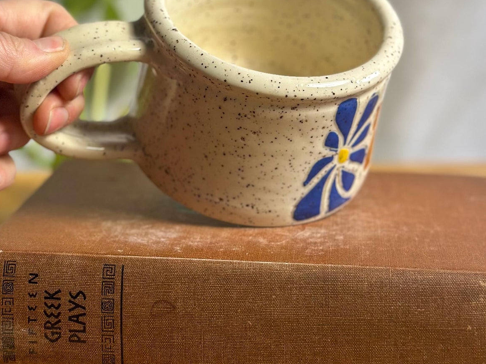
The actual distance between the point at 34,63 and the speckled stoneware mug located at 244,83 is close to 0.07 m.
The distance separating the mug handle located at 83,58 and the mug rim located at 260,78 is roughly 0.06 m.
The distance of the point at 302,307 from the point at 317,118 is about 0.06 m.
